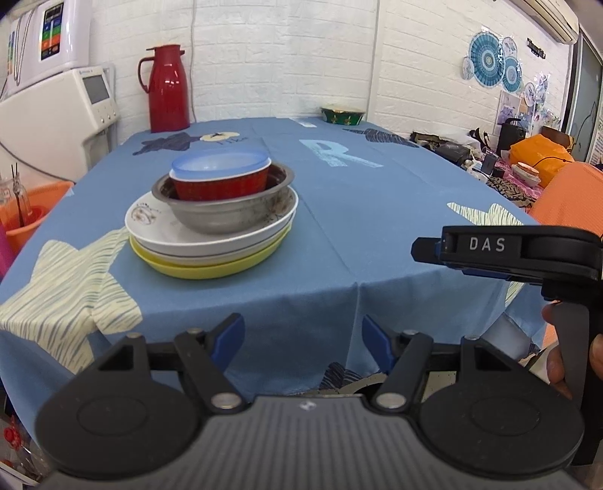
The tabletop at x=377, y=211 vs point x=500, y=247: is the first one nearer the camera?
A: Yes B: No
B
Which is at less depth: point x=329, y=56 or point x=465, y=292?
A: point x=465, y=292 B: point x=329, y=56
A
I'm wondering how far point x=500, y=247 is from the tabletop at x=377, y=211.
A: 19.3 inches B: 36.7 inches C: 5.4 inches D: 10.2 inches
D
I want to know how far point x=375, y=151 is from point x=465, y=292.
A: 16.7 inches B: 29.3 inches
A
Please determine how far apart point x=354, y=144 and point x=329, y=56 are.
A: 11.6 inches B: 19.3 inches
B
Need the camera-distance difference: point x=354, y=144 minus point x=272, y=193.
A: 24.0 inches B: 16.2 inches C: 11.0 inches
B
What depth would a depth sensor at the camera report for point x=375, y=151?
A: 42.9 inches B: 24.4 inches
B
